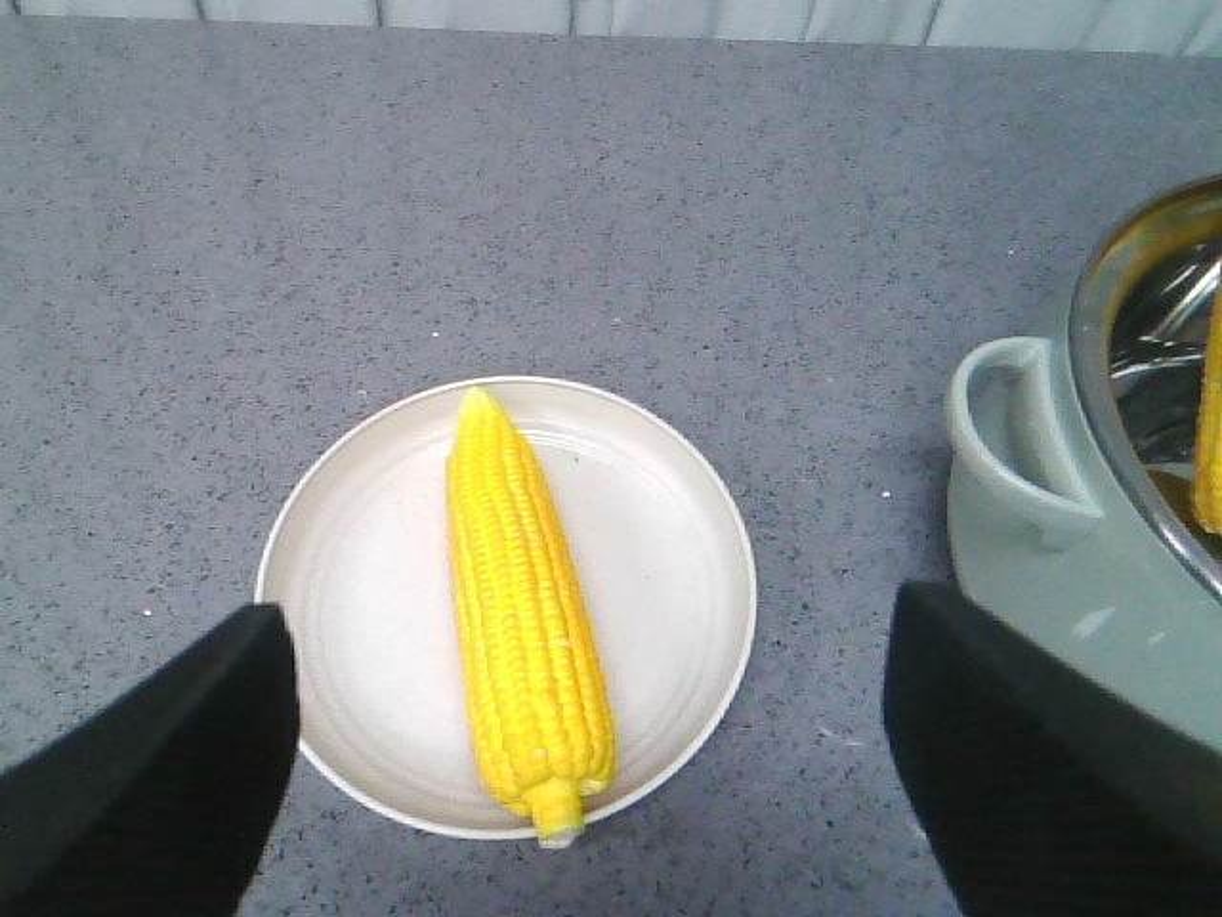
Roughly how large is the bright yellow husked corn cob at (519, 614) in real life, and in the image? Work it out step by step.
Actual size ≈ 19.1 cm
Opposite edges: (474, 388), (565, 845)
Apparent size = √((565 − 474)² + (845 − 388)²) = 466 px
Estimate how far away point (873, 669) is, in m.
0.384
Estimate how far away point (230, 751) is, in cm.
9.5
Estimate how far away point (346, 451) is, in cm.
40.8
